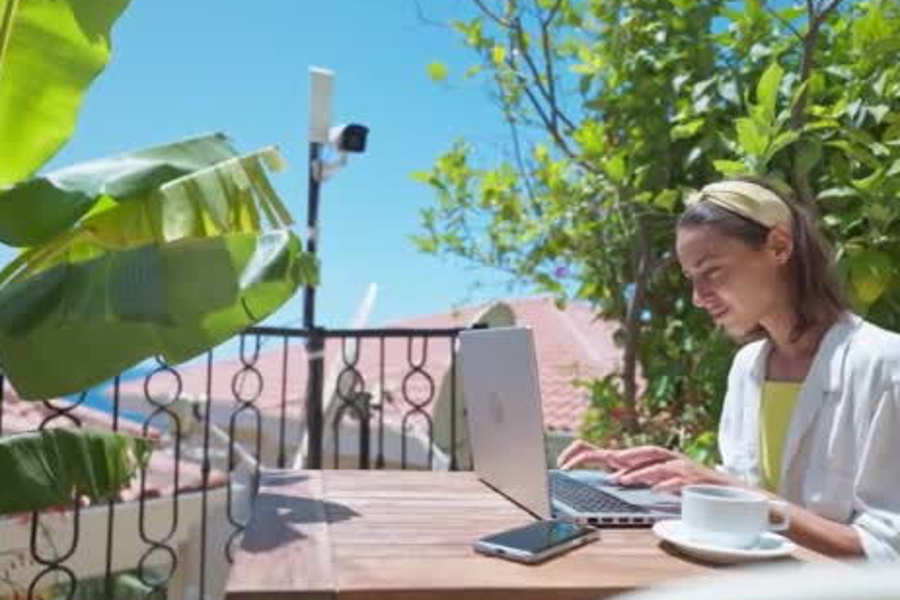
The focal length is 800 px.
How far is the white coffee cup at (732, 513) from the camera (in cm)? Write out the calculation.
Opposite edges: (679, 518), (772, 524)
Physical span across the view ≈ 12.7 cm
Apparent span = √((772 - 679)² + (524 - 518)²) = 93 px
Distance = focal length × physical span / apparent span = 800 × 12.7 / 93 = 109.2 cm
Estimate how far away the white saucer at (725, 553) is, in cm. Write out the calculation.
Opposite edges: (651, 530), (796, 550)
Physical span across the view ≈ 20.1 cm
Apparent span = √((796 - 651)² + (550 - 530)²) = 146 px
Distance = focal length × physical span / apparent span = 800 × 20.1 / 146 = 110.1 cm
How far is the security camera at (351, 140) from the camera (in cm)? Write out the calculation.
Opposite edges: (328, 138), (367, 138)
Physical span across the view ≈ 25.3 cm
Apparent span = 367 - 328 = 39 px
Distance = focal length × physical span / apparent span = 800 × 25.3 / 39 = 519.0 cm
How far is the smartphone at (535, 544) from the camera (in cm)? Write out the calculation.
Opposite edges: (486, 555), (591, 526)
Physical span across the view ≈ 15.5 cm
Apparent span = √((591 - 486)² + (555 - 526)²) = 109 px
Distance = focal length × physical span / apparent span = 800 × 15.5 / 109 = 113.8 cm
